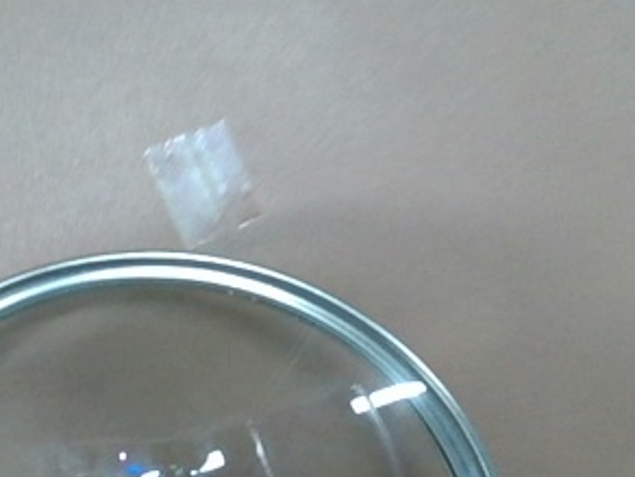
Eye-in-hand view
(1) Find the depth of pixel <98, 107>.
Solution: 0.224 m.
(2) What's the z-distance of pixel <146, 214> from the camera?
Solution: 0.227 m.
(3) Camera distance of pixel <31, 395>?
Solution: 0.215 m.
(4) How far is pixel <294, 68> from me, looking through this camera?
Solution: 0.235 m.
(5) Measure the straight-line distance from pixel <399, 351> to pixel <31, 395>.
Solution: 0.098 m.
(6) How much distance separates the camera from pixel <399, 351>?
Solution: 0.220 m.
